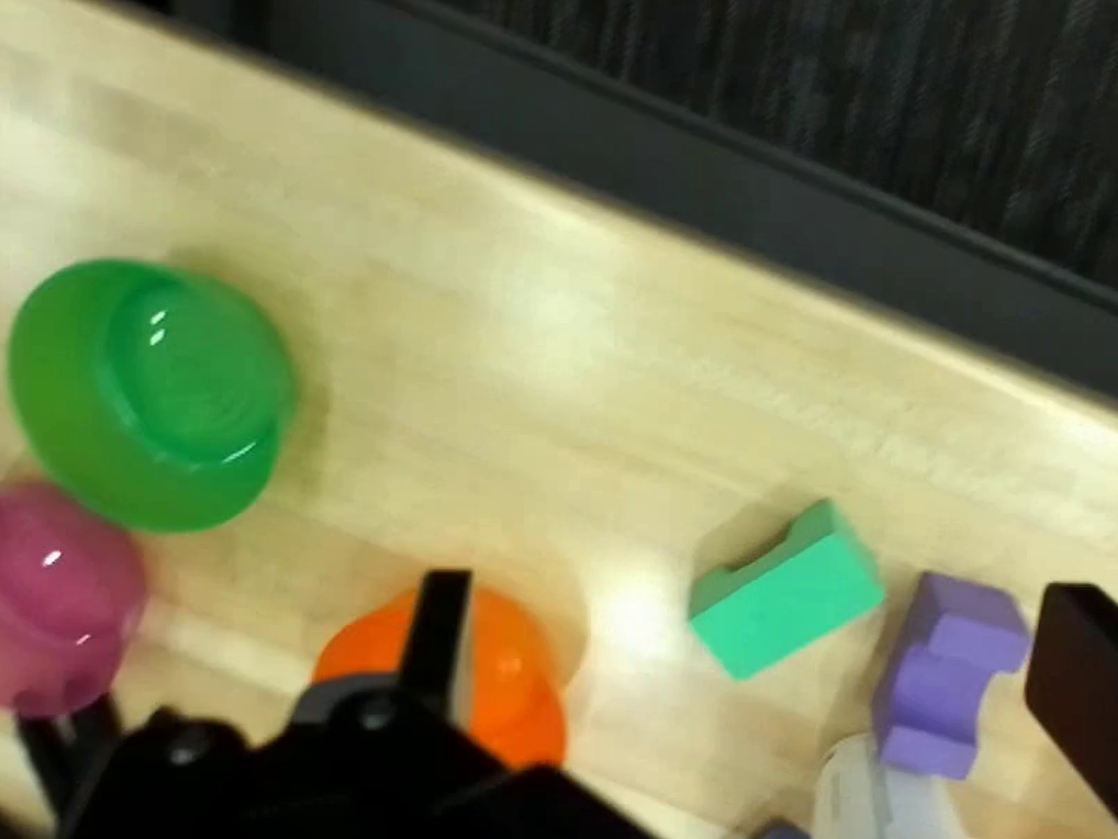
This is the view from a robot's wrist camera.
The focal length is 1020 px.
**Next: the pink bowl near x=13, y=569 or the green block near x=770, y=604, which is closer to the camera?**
green block

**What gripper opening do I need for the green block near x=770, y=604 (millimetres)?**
41

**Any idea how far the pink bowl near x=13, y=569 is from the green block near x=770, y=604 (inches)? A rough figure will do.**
15

